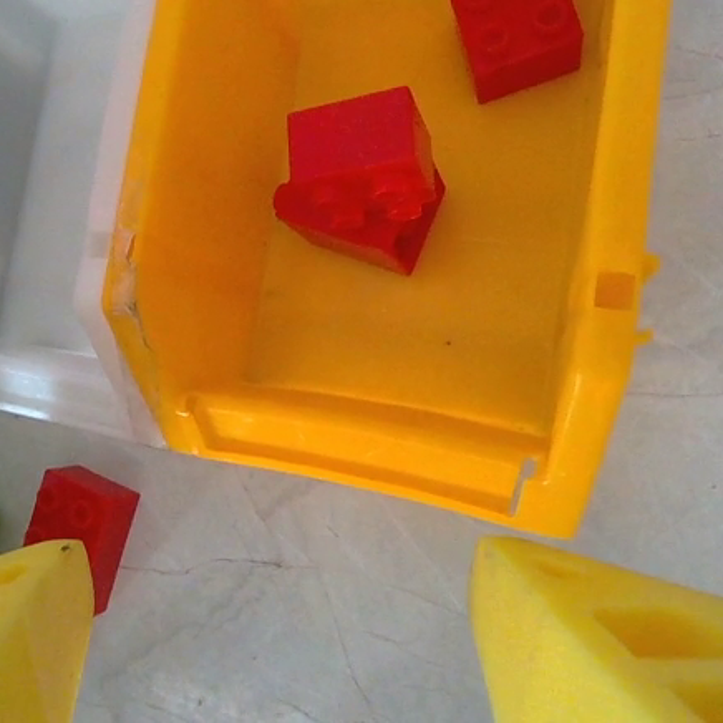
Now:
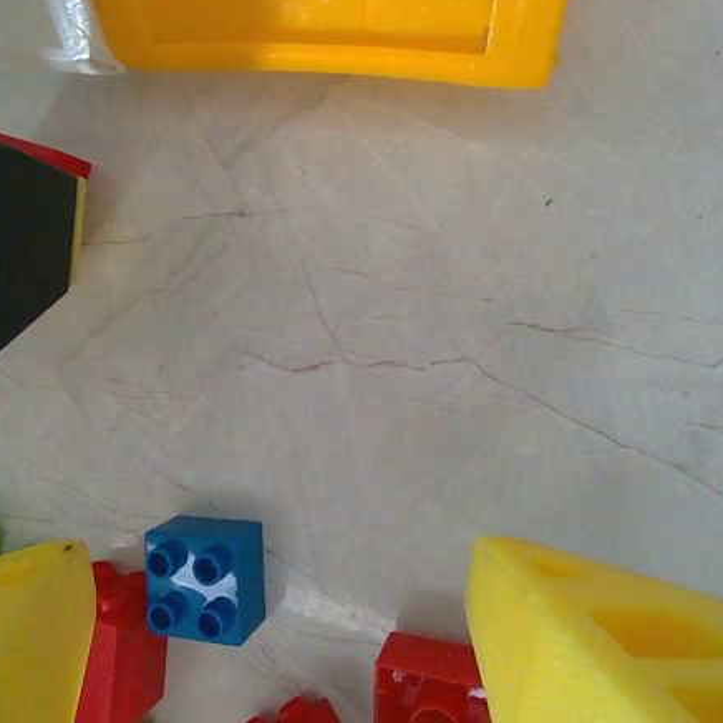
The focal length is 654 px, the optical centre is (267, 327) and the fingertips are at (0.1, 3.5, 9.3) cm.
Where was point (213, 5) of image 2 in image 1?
[262, 433]
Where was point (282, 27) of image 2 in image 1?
[324, 455]
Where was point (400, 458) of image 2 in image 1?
out of view
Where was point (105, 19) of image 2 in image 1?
[165, 428]
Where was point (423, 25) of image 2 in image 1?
[455, 481]
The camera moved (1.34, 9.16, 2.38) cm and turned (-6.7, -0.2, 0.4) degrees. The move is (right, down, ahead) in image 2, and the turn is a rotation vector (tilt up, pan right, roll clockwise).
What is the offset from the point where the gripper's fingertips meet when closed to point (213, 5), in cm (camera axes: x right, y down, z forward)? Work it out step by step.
Match in image 1: (262, 433)
Lens distortion: small
With the camera's turn undone = (262, 433) rotated by (6.7, 0.2, -0.4) degrees = (265, 356)
Shift in y = 356 - 5 = 351 px
Pixels from centre = 356 - 327 = 29 px
Depth = (focal length · move down - pixels from centre · move ahead) / shift = (654 · 9.16 - 29 · 2.38) / 351 = (5990.64 - 69.02) / 351 = 5921.62 / 351 = 16.9 cm
Right of the camera = (x - centre x) · depth / focal length = (213 - 267) · 16.9 / 654 = -1.4 cm
Down from the camera = (y - centre y) · depth / focal length = (5 - 327) · 16.9 / 654 = -8.3 cm
From the fingertips = (right, down, depth) - fingertips = (-1.4, -8.3, 16.9) - (0.1, 3.5, 9.3) = (-1.5, -11.8, 7.6) cm
Between the fingers? no
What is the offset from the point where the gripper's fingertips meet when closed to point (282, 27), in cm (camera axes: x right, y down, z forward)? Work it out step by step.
Match in image 1: (324, 455)
Lens distortion: small
With the camera's turn undone = (324, 455) rotated by (6.7, 0.2, -0.4) degrees = (326, 377)
Shift in y = 377 - 27 = 350 px
Pixels from centre = 377 - 327 = 50 px
Depth = (focal length · move down - pixels from centre · move ahead) / shift = (654 · 9.16 - 50 · 2.38) / 350 = (5990.64 - 119) / 350 = 5871.64 / 350 = 16.8 cm
Right of the camera = (x - centre x) · depth / focal length = (282 - 267) · 16.8 / 654 = 0.4 cm
Down from the camera = (y - centre y) · depth / focal length = (27 - 327) · 16.8 / 654 = -7.7 cm
From the fingertips = (right, down, depth) - fingertips = (0.4, -7.7, 16.8) - (0.1, 3.5, 9.3) = (0.3, -11.2, 7.5) cm
Between the fingers? no
